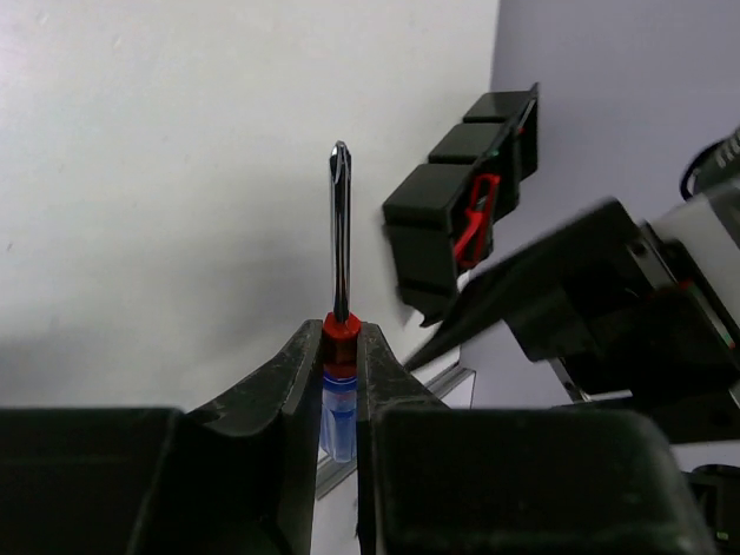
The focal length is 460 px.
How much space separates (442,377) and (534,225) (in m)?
0.302

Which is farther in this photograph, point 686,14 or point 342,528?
point 686,14

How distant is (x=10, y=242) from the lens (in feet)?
0.704

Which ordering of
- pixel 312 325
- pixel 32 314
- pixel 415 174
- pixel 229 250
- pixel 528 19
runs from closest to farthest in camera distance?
pixel 312 325, pixel 32 314, pixel 229 250, pixel 415 174, pixel 528 19

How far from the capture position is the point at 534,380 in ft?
2.751

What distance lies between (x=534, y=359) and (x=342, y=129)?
10.70 inches

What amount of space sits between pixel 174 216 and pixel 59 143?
77 millimetres

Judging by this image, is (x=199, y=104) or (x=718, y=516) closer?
(x=199, y=104)

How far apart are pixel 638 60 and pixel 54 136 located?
2.499 ft

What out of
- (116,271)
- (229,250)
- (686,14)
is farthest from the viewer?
(686,14)

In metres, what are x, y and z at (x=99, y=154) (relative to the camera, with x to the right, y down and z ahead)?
(-0.145, -0.066, 0.244)

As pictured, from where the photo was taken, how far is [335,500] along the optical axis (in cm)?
51.9

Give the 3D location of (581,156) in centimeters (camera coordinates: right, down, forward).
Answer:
(33.7, -19.3, 74.2)

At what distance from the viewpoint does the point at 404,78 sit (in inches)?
19.88

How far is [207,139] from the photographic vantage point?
0.301m

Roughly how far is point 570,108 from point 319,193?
0.527 meters

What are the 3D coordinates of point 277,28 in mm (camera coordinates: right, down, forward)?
(-68, -182, 337)

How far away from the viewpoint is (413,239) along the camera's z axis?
0.506m

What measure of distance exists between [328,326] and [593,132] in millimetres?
735

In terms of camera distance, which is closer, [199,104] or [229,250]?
[199,104]

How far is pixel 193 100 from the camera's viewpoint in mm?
287

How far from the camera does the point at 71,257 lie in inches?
9.42

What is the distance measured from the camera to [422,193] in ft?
1.637
